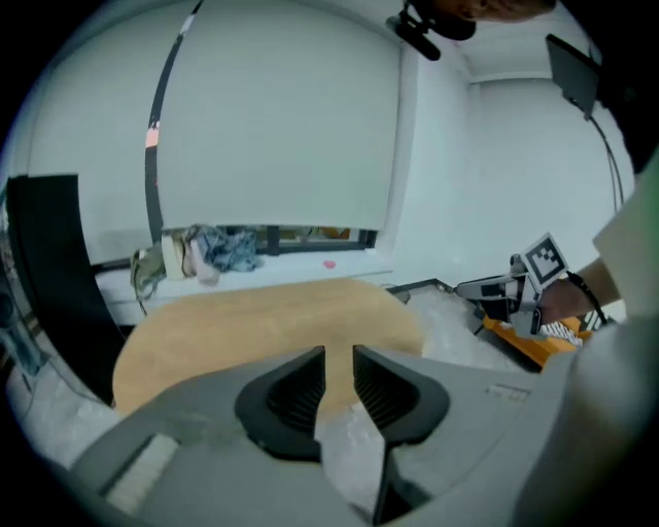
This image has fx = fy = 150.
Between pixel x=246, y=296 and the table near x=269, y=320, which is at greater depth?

Pixel x=246, y=296

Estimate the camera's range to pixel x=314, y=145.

About 84.2 cm

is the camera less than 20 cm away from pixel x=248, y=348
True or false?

False

